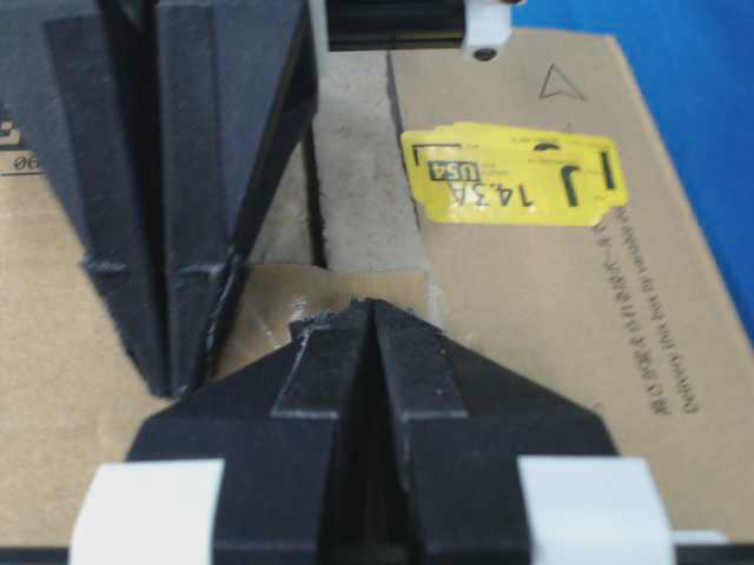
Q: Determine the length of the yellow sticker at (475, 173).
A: Probably 61 mm.
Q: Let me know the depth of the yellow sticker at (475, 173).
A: I'd estimate 204 mm.
